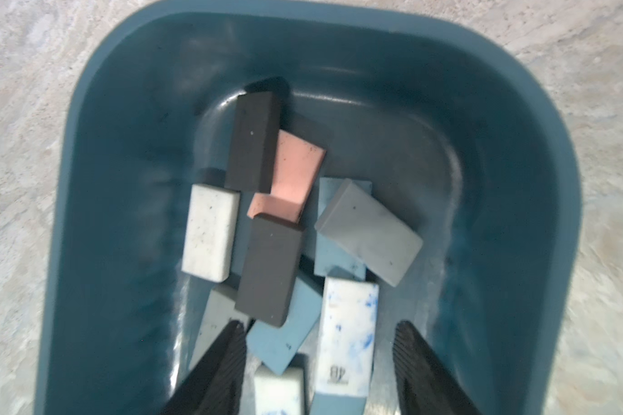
A gripper closing on the black eraser near (256, 142) needs an opening of about 1.0 inches.
The vector from the pink eraser near (297, 171) to the black eraser near (256, 142) has a length of 0.9 inches.
